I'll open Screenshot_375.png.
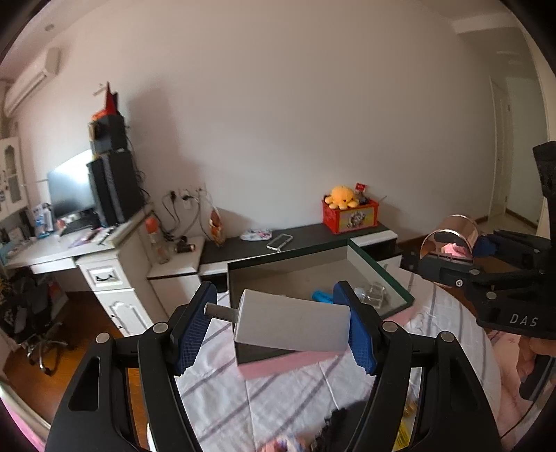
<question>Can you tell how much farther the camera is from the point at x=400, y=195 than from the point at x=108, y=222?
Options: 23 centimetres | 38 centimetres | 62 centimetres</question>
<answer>62 centimetres</answer>
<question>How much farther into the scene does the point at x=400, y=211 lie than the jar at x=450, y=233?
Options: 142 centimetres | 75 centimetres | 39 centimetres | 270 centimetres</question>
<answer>142 centimetres</answer>
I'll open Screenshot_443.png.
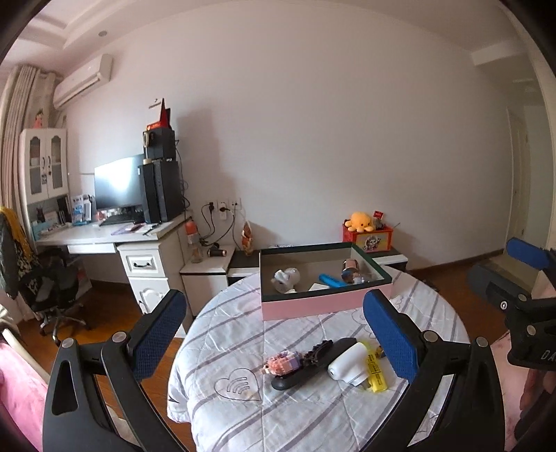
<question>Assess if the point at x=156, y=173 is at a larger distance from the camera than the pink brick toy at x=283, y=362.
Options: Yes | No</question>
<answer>Yes</answer>
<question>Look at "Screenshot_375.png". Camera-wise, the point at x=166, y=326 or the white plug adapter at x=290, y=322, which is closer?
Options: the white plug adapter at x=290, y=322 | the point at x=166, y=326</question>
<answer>the point at x=166, y=326</answer>
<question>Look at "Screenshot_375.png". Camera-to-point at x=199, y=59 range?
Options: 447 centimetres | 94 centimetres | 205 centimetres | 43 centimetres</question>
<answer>94 centimetres</answer>
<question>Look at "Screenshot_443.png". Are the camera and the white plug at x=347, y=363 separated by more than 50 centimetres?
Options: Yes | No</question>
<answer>No</answer>
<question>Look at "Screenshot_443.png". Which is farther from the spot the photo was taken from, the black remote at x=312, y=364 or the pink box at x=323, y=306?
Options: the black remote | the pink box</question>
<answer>the pink box</answer>
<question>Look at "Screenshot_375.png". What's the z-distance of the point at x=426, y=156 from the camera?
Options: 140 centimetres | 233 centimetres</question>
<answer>140 centimetres</answer>
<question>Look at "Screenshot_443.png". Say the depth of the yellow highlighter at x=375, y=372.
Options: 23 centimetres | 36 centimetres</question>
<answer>23 centimetres</answer>
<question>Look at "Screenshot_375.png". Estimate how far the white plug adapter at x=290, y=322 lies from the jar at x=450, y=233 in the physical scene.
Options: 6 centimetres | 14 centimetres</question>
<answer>14 centimetres</answer>
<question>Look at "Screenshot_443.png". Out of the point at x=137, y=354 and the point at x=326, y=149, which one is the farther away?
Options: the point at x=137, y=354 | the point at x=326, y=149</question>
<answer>the point at x=326, y=149</answer>
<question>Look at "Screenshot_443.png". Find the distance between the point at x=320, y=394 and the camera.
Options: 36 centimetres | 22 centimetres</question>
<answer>22 centimetres</answer>
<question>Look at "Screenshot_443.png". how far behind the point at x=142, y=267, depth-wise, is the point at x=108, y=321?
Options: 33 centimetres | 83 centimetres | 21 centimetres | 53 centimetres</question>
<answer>21 centimetres</answer>
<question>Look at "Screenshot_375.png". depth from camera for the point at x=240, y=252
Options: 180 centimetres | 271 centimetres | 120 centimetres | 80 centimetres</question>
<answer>120 centimetres</answer>
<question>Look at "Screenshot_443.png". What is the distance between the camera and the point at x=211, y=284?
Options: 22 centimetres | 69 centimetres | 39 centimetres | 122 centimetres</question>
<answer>122 centimetres</answer>
